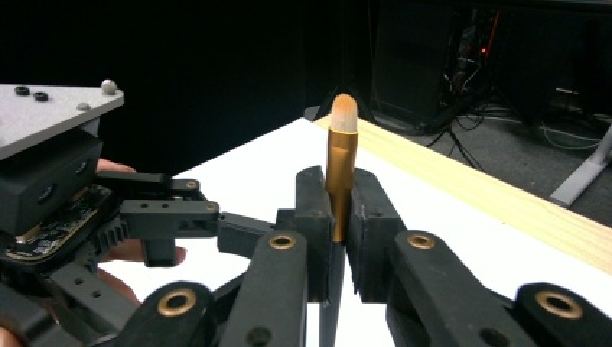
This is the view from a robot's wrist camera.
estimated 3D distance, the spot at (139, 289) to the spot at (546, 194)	150.5 centimetres
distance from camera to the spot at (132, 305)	11.8 centimetres
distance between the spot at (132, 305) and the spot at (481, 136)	183.9 centimetres
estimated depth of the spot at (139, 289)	35.4 centimetres
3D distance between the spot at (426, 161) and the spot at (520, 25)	154.6 centimetres
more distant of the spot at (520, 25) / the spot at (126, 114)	The spot at (520, 25)
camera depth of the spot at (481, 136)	164.7 centimetres
